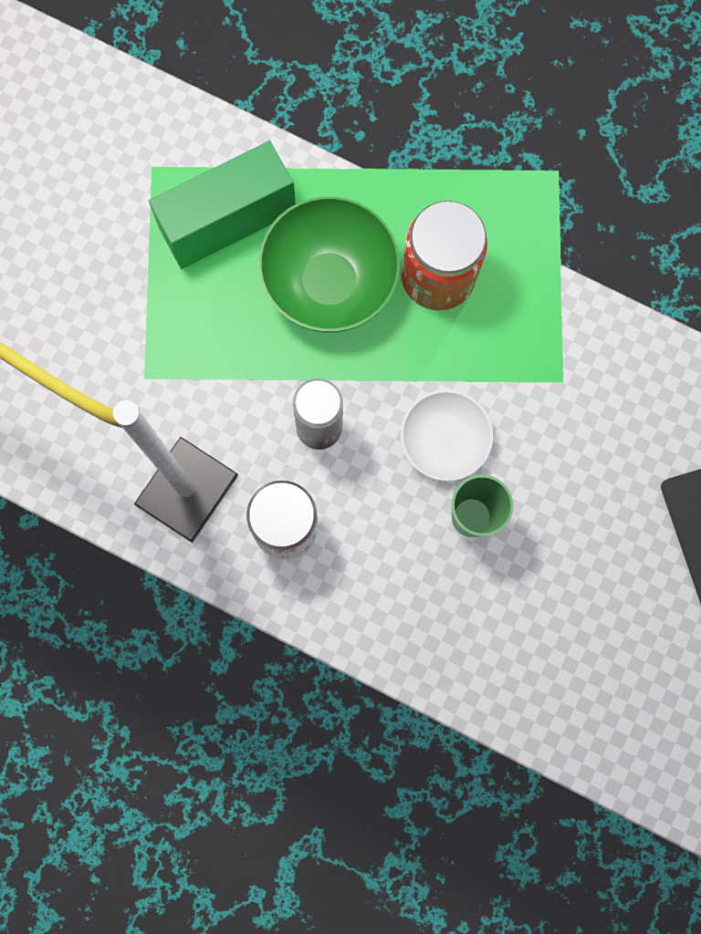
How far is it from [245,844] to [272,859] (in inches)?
2.05

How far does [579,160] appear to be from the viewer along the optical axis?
2.25m

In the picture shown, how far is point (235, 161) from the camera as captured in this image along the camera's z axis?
4.477ft

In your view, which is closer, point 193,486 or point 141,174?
point 193,486

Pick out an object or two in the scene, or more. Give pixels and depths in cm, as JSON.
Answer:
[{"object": "block", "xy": [224, 204], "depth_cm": 135.6}, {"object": "cup", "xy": [481, 506], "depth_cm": 139.2}]

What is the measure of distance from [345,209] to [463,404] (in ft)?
0.86

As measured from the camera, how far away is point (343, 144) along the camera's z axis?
225.2 cm

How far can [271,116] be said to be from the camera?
2.26m

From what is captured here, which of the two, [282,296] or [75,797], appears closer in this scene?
[282,296]

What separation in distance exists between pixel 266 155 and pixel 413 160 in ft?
3.06

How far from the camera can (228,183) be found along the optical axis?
136.0 centimetres

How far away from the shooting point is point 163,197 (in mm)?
1356

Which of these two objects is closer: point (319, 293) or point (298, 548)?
point (298, 548)

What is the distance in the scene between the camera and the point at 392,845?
204.7cm

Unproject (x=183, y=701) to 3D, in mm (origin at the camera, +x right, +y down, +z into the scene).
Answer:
(-282, 398, 2081)

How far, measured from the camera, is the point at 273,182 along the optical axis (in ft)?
4.46

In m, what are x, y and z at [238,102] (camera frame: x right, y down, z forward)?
(-0.206, -0.672, 2.262)

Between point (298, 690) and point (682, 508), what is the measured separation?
90.3 centimetres
